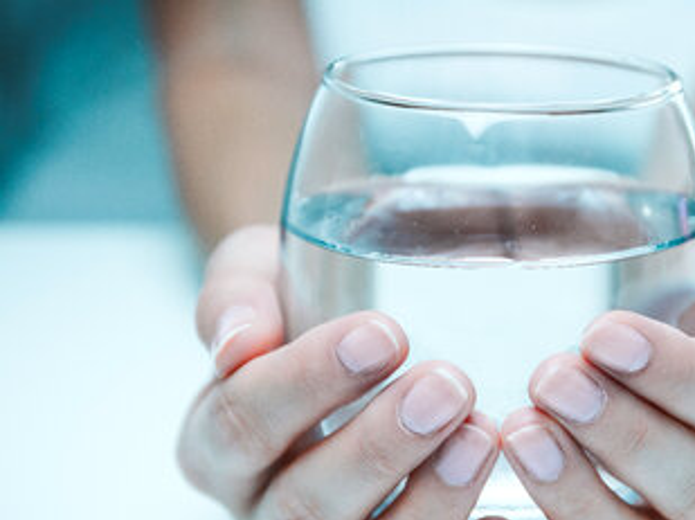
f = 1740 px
Q1. Need to know how long the glass rim is before moving on.
(A) 22.3 cm
(B) 4.4 cm
(C) 13.0 cm
(D) 7.5 cm
A1. D

Q2. how far away is the glass rim from the camera in this shot
(A) 38.9 cm
(B) 57.7 cm
A2. A

